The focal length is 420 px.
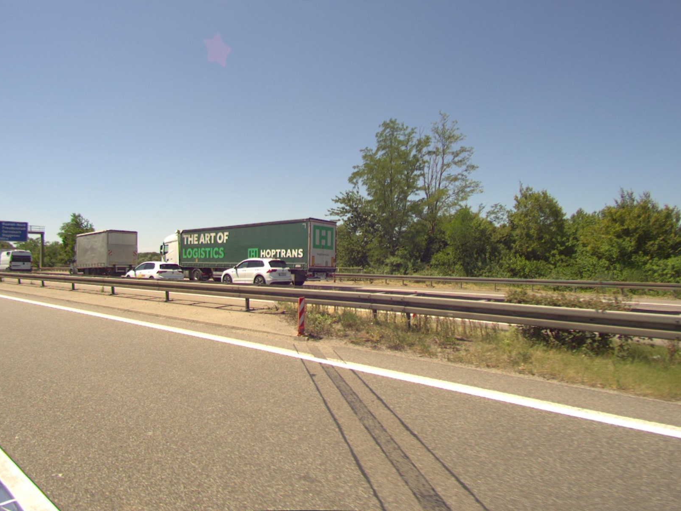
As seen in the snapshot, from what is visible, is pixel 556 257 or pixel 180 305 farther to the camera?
pixel 556 257

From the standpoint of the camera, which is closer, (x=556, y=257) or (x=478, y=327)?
(x=478, y=327)

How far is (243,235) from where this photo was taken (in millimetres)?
28082

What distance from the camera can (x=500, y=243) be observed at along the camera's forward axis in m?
30.7

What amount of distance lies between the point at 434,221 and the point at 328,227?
1261cm

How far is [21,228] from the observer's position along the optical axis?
239ft

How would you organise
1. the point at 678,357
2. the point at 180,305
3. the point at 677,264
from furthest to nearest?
1. the point at 677,264
2. the point at 180,305
3. the point at 678,357

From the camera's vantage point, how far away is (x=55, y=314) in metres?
11.1

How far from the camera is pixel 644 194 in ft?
84.6

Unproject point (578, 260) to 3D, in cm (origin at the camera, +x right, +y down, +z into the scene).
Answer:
(1436, 32, 2689)

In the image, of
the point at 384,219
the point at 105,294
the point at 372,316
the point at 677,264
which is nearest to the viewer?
the point at 372,316

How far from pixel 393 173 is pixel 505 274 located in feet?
40.8

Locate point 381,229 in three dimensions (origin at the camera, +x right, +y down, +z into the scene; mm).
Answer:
(3561, -2158, 37188)

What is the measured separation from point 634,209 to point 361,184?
1729 centimetres

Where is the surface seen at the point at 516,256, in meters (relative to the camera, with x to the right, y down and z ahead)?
(11.47, 0.05, 28.68)

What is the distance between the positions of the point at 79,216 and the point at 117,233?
5137 centimetres

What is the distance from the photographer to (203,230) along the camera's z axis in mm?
30724

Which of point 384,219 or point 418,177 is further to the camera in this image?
point 418,177

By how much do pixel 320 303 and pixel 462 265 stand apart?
75.7 feet

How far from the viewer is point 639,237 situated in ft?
80.0

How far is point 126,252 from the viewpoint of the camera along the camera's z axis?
103 feet

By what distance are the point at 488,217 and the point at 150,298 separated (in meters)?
27.8

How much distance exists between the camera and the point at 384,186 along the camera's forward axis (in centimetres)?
3332
